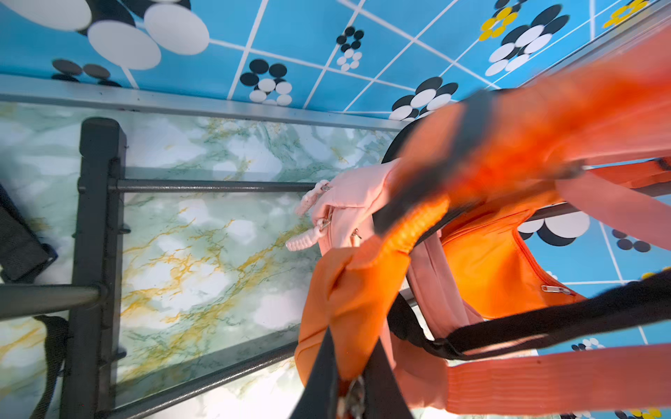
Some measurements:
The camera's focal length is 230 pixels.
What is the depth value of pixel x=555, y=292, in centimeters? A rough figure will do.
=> The depth is 38 cm.
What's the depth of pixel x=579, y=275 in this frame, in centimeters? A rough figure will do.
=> About 54 cm from the camera.
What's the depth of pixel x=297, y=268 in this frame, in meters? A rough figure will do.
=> It's 0.31 m away.
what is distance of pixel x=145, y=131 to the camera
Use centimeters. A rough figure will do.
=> 26 cm, roughly.
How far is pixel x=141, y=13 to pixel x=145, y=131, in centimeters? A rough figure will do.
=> Looks like 11 cm.
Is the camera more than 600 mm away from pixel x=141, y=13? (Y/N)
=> N.
